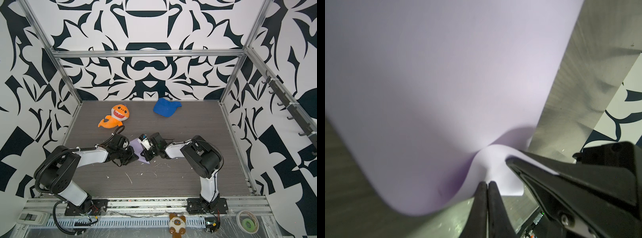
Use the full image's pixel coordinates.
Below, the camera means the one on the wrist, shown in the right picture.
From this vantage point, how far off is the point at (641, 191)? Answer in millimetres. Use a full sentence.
The point at (641, 191) appears at a camera distance of 83mm.
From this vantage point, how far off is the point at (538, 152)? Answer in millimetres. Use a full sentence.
The point at (538, 152) appears at a camera distance of 160mm.
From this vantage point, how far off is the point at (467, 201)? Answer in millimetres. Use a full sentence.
The point at (467, 201) appears at a camera distance of 97mm.
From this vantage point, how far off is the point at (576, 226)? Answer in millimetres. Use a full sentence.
The point at (576, 226) appears at a camera distance of 102mm.
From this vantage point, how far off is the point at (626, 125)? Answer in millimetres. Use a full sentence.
The point at (626, 125) appears at a camera distance of 506mm.
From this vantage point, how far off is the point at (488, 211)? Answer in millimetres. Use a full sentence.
The point at (488, 211) appears at a camera distance of 76mm.
